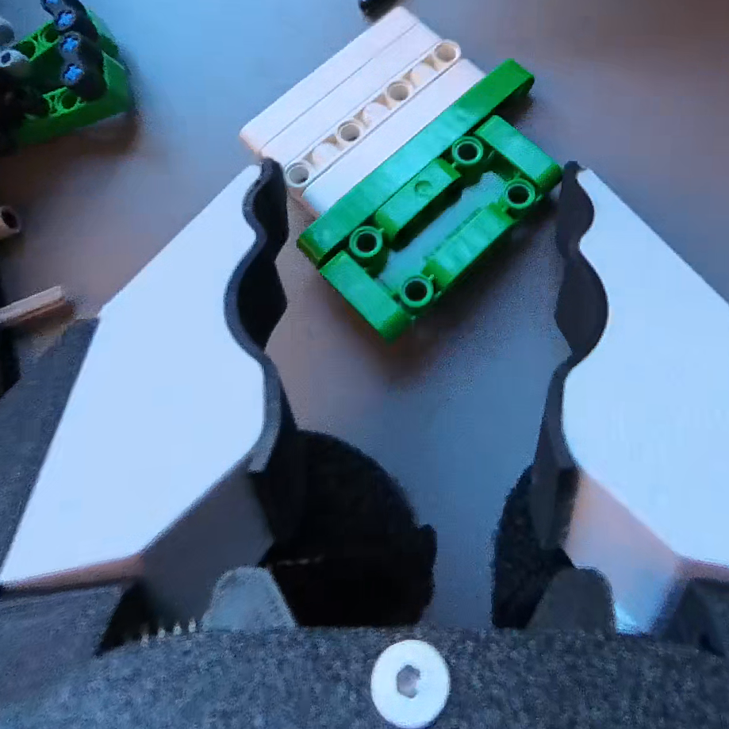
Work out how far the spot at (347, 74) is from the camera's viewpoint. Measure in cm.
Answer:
15.4 cm
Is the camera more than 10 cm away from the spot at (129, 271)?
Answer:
yes
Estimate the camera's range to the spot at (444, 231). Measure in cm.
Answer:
14.5 cm
